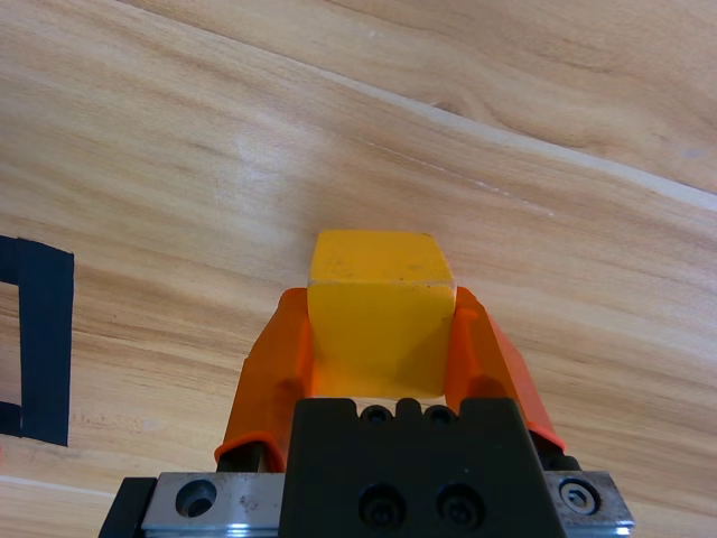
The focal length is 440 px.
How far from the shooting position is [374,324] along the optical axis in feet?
0.407

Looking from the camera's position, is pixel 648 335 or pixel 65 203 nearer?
pixel 65 203

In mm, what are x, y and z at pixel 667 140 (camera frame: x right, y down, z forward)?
(107, -48, 150)

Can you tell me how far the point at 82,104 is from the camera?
0.141 m

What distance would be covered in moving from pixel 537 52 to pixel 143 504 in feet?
0.518

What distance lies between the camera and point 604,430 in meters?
0.210

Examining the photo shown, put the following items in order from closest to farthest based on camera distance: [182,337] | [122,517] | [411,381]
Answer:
1. [122,517]
2. [411,381]
3. [182,337]

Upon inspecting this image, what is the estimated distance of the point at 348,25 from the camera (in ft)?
0.436

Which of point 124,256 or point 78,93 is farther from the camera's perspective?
point 124,256

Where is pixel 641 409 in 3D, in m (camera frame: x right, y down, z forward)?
(0.134, 0.062, 0.205)

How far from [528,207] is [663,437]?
14.6 centimetres

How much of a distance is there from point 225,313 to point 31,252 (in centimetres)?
7.4

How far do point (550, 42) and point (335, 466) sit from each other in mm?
139

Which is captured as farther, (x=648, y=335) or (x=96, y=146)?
(x=648, y=335)

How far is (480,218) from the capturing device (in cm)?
16.1

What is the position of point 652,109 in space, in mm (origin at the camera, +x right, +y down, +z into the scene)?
(99, -57, 145)

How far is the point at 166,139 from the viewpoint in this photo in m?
0.146

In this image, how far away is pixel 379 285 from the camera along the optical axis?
11.8cm

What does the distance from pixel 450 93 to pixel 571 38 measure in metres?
0.040

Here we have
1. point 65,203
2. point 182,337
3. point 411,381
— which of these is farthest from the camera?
point 182,337

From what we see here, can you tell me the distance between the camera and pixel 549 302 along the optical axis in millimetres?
178

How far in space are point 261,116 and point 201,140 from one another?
0.073ft

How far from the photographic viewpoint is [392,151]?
5.91 inches
